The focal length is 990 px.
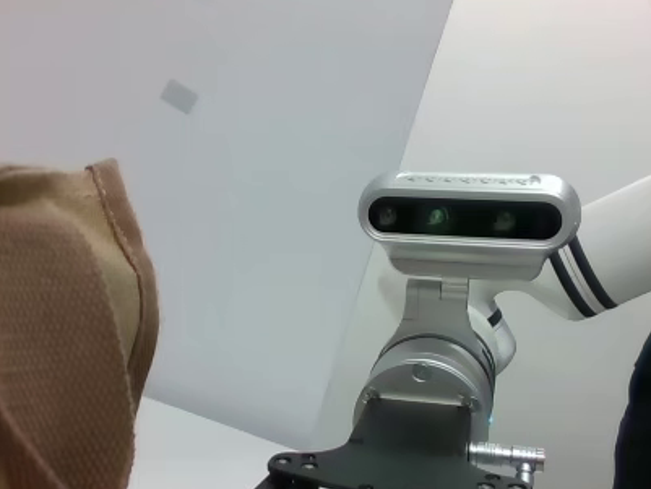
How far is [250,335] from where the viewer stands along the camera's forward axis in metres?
0.927

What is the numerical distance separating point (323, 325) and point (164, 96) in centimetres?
25.7

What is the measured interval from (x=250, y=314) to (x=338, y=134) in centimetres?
18.6

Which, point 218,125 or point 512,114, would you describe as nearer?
point 218,125

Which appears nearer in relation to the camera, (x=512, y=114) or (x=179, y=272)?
(x=179, y=272)

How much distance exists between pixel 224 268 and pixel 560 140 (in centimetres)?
90.5

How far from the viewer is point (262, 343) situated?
3.047 ft

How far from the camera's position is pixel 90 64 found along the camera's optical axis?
2.904 ft

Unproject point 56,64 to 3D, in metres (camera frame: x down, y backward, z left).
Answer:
(-0.160, -0.881, 0.240)

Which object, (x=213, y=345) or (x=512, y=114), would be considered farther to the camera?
(x=512, y=114)

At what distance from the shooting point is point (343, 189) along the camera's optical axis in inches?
36.13

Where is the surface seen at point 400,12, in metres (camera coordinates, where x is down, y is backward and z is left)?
(-0.206, -0.903, -0.065)

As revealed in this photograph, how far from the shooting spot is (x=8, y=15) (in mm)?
872

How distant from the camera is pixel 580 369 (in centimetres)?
178.5

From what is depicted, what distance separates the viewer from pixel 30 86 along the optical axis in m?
0.880

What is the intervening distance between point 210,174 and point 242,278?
0.332ft

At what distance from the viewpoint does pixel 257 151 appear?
90.8cm

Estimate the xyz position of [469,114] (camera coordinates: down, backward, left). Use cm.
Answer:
(-21.0, -165.1, -23.4)

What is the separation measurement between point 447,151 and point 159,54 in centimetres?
84.6

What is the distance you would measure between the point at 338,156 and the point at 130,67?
0.667ft

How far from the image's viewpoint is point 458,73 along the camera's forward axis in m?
1.639
